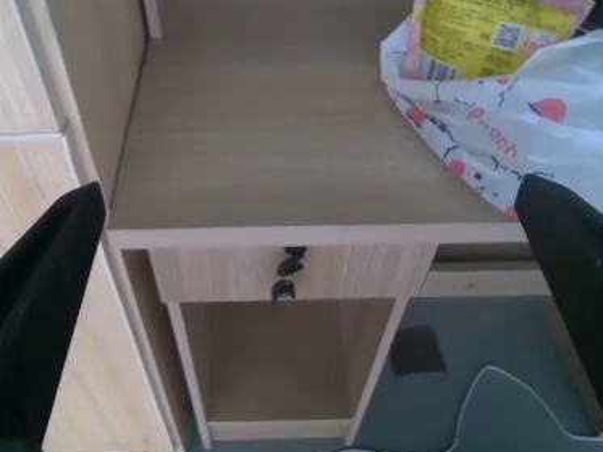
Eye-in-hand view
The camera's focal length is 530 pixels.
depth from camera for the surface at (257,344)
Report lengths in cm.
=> 99.3
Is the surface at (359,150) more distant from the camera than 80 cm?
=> Nope.
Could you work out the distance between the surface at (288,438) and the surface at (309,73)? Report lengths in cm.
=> 69.7
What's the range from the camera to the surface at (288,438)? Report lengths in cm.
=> 100.5
